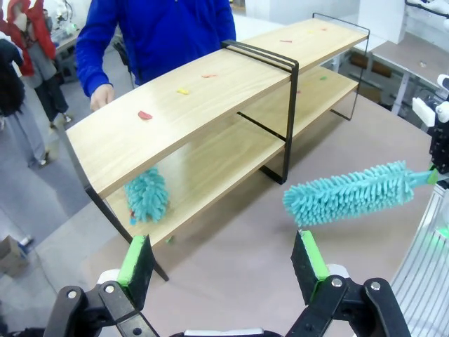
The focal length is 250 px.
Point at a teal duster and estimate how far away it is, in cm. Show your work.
Position in the image: (146, 196)
Endpoints: (127, 200), (168, 192)
Span in pixels = √((168 − 127)² + (200 − 192)²) = 42 px
Actual span ≈ 8.3 cm
Depth = focal length × actual span ÷ span in pixels = 250 × 8.3 ÷ 42 = 49.4 cm
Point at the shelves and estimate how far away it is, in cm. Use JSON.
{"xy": [211, 92], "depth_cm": 43.1}
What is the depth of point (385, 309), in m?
0.074
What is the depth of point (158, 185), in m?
0.472
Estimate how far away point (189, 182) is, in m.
0.540
